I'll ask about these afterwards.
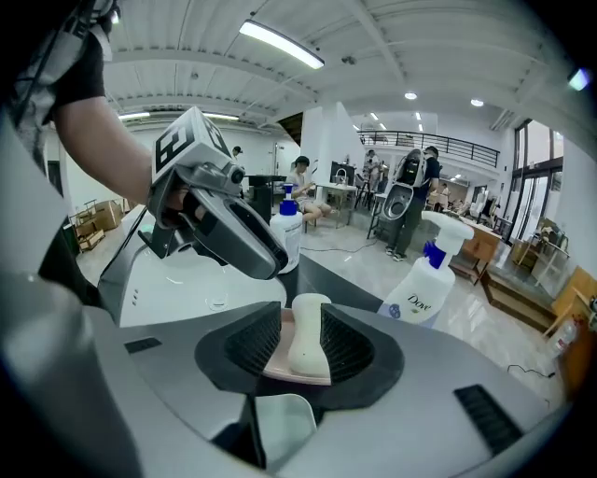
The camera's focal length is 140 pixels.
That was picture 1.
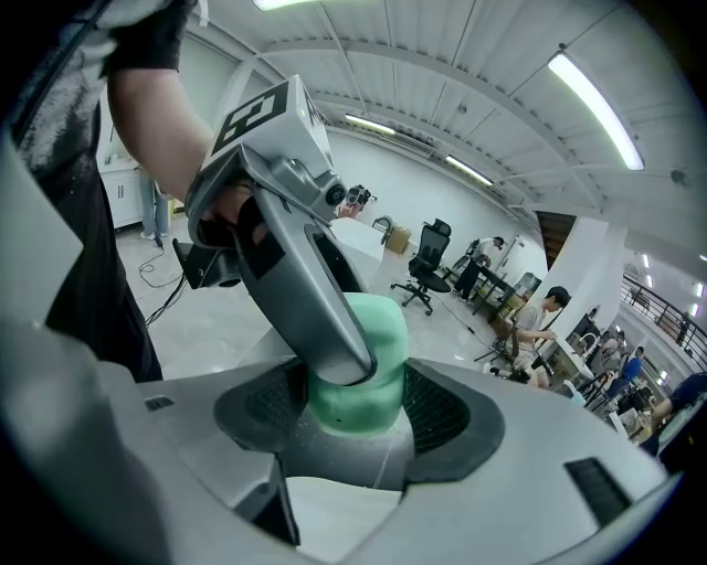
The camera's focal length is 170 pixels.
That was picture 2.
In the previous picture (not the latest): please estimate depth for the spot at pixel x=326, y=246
2.0 m
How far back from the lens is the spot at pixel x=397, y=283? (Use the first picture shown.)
1.3 m
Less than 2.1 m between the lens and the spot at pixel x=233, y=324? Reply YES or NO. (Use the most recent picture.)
YES
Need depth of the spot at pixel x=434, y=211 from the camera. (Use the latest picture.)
4.3 m
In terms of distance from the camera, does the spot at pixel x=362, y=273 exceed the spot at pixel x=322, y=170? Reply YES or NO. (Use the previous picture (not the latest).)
NO
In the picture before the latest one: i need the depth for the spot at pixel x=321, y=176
3.0 m
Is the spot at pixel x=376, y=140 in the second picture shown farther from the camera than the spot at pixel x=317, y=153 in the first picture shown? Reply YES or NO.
YES
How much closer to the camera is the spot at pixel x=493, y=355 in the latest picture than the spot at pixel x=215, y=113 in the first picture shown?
1.0 m
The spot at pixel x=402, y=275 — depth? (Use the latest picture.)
3.1 m
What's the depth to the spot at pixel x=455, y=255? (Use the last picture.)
4.5 m
